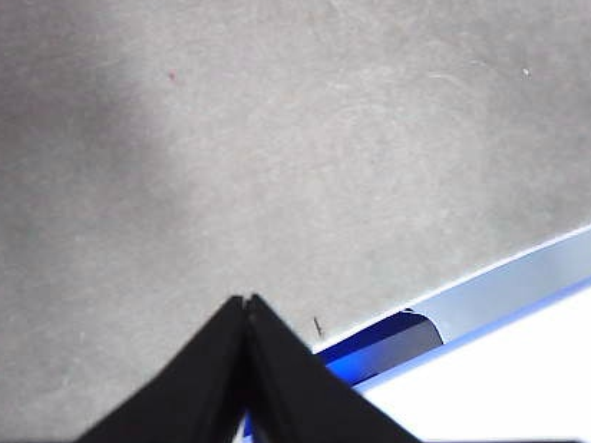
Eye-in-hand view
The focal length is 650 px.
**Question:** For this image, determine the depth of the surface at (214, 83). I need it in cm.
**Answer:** 31.9 cm

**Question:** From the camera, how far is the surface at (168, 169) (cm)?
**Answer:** 30.4 cm

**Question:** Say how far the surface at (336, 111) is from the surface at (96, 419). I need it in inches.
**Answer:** 7.3 in

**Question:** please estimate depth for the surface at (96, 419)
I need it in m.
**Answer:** 0.275 m

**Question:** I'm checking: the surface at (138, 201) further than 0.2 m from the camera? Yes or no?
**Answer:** yes

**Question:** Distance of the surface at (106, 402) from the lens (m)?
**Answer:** 0.278 m

